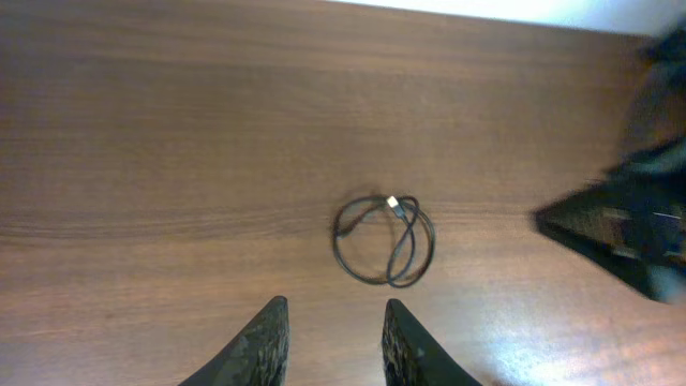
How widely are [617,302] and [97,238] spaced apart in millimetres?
816

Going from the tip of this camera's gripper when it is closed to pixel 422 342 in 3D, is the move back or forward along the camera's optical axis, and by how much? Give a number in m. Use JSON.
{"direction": "back", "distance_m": 0.027}

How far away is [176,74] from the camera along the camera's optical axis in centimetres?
52.5

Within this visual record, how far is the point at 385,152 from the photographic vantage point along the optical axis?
0.57m

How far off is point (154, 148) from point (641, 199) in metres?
0.53

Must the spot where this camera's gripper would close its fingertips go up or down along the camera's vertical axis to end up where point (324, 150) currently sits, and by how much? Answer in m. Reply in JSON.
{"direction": "up", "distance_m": 0.101}

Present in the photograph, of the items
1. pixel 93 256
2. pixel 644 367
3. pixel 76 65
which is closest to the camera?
pixel 93 256

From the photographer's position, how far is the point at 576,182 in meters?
0.65

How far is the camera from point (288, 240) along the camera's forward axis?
1.628 feet

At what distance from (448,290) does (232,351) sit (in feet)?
1.68

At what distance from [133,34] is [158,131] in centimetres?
16.6

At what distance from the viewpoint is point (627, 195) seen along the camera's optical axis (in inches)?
6.66

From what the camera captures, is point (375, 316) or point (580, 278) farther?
point (580, 278)

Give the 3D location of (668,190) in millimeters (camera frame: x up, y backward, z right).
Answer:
(2, -167, 157)

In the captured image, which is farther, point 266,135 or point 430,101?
point 430,101

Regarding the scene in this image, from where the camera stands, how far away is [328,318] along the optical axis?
0.48 m

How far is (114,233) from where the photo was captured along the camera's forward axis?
44.7cm

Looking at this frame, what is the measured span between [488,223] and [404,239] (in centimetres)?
15.4

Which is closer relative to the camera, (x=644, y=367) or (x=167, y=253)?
(x=167, y=253)

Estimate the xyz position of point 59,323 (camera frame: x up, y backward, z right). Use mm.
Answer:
(-154, -408, -337)

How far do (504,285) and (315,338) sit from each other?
0.31m

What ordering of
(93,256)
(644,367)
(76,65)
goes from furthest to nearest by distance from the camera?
(644,367), (76,65), (93,256)

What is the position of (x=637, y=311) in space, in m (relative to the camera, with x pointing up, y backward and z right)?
(-0.206, -0.600, 0.512)

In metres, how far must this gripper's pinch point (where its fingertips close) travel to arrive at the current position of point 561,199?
0.17

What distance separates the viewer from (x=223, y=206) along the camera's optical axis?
48.8 cm

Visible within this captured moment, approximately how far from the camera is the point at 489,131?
2.073ft

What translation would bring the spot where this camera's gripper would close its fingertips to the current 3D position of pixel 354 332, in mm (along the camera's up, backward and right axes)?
(-160, -388, 16)
